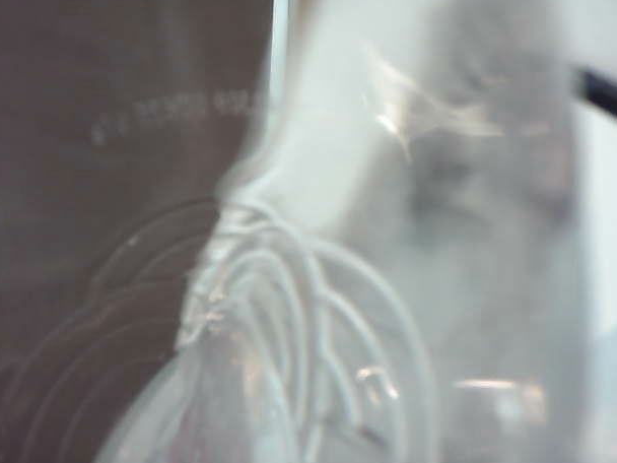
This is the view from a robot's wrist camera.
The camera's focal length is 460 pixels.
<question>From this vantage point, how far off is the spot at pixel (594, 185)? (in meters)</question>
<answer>Approx. 0.150 m</answer>
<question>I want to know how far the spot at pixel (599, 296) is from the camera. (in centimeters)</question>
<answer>Approx. 14.4 cm</answer>
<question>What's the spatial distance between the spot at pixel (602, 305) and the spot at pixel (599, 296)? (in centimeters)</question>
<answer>Approx. 0.3 cm</answer>
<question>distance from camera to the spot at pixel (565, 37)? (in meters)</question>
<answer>Approx. 0.167 m</answer>
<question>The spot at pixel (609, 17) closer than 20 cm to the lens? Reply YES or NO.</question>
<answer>YES</answer>
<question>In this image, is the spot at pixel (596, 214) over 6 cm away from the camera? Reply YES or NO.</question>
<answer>YES</answer>
